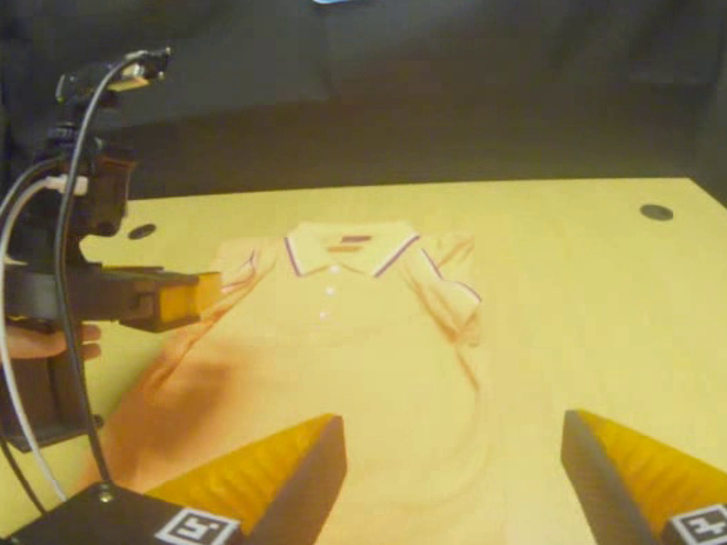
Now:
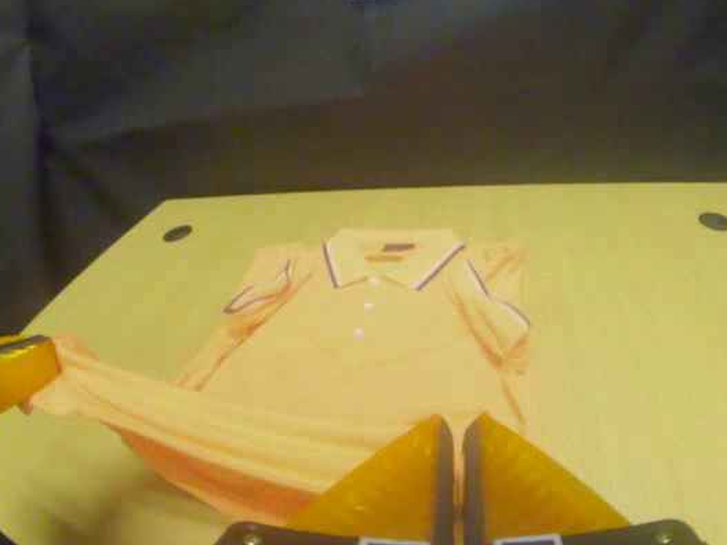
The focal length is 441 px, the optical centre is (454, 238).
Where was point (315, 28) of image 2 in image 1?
[278, 33]
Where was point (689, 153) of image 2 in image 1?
[631, 151]
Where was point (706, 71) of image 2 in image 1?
[648, 72]
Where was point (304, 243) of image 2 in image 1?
[266, 237]
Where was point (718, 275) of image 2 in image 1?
[659, 259]
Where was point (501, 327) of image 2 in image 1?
[455, 305]
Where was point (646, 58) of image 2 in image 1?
[590, 61]
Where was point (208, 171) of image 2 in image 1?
[172, 172]
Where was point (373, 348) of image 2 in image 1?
[335, 329]
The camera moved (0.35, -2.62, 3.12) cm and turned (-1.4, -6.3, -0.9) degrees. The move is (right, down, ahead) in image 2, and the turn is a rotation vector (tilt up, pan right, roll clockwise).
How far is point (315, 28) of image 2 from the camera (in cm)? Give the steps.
In image 1: (278, 33)
Lens distortion: too large to triangulate
Estimated depth ~ 54.8 cm
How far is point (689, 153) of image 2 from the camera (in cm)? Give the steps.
In image 1: (631, 151)
Lens distortion: too large to triangulate
Estimated depth ~ 61.7 cm
